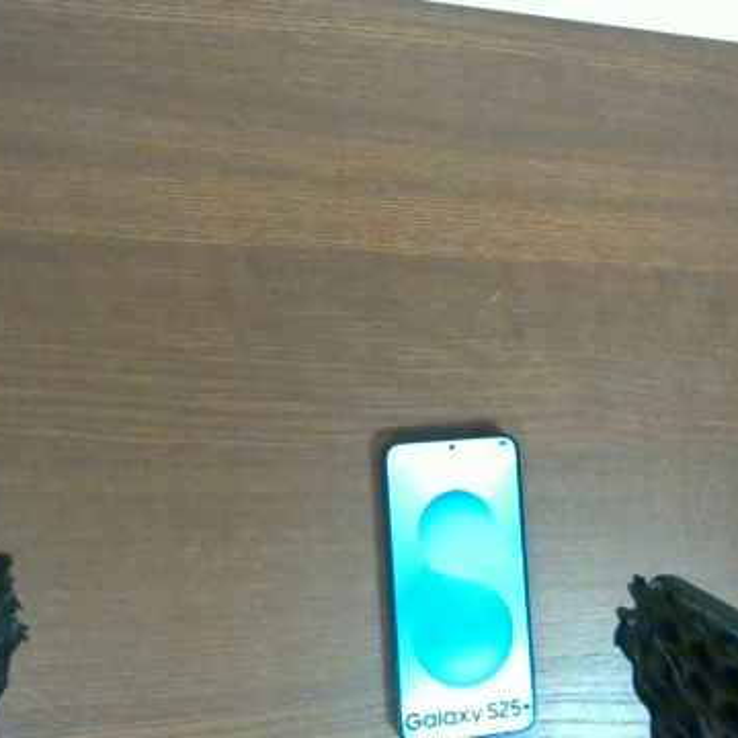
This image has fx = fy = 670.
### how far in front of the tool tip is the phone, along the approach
~18.6 centimetres.

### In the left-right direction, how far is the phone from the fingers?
6.8 centimetres to the right.

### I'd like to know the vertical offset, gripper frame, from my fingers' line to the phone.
19.8 centimetres down.

